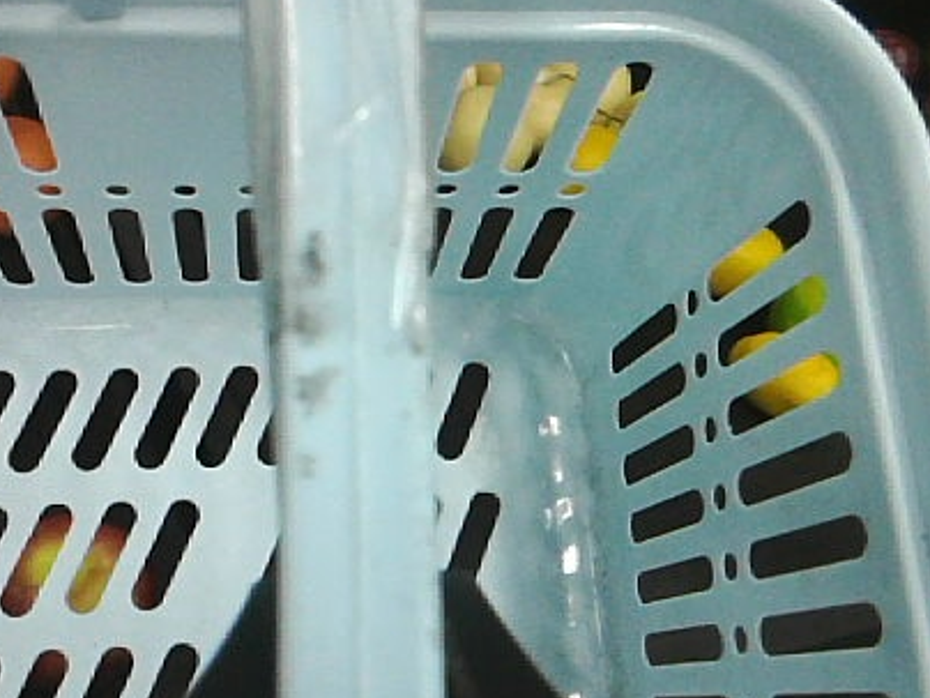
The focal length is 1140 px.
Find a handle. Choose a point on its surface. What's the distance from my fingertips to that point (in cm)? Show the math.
Where the fingertips would meet: pixel (362, 649), depth ≈ 12.0 cm
Handle: pixel (346, 323), depth ≈ 9.0 cm
Forward = object depth - fingertip depth = 9.0 - 12.0 = -3.0 cm
Right of the fingertips ≈ -0.1 cm
Down from the fingertips ≈ -3.3 cm
Total distance = √(forward² + right² + down²) = √((-3.0)² + (-0.1)² + (-3.3)²) = 4.5 cm
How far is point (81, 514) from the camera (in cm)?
33.6
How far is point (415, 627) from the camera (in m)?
0.09
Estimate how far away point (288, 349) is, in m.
0.09
